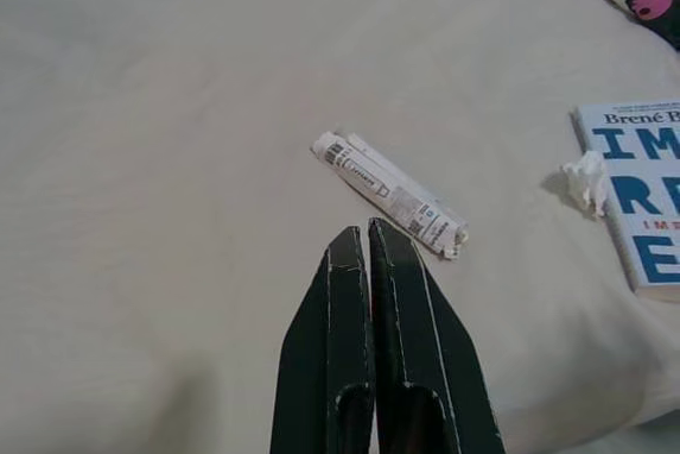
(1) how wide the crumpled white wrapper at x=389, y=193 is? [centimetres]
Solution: About 3.5 cm
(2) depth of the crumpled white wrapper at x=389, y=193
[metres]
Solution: About 0.380 m
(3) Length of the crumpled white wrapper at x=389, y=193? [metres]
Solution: About 0.147 m
